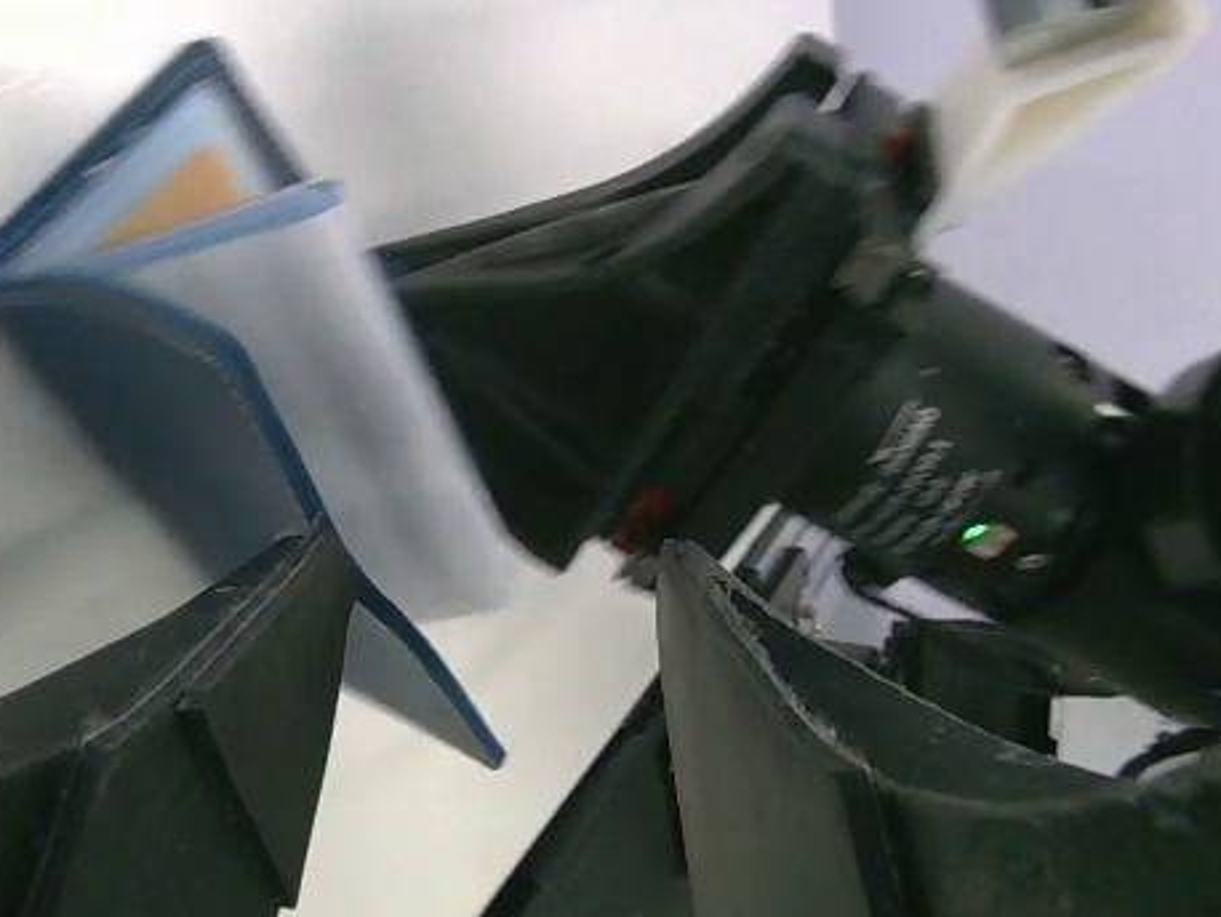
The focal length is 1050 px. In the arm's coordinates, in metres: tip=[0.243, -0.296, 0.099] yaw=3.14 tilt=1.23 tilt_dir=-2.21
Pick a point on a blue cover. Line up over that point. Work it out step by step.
Blue cover: at (161, 387)
Spot straight below the gripper: (83, 510)
Gap right in the picture ~ -0.001 m
Gap up in the picture ~ 0.023 m
Picture right, in the arm's axes = (cos(yaw), sin(yaw)) = (cos(3.14), sin(3.14)) = (-1.000, 0.002)
Picture up, in the arm's axes = (-sin(yaw), cos(yaw)) = (-0.002, -1.000)
Move = gap right * picture right + gap up * picture up = -0.001 * (-1.000, 0.002) + 0.023 * (-0.002, -1.000) = (0.001, -0.023) m
Goal = tip + move = (0.243, -0.296) + (0.001, -0.023) = (0.244, -0.319) m
Length of the move = sqrt(0.001**2 + (-0.023)**2) = 0.023 m
Already lined up (within 0.02 m)? 0.023 >= 0.02, so no
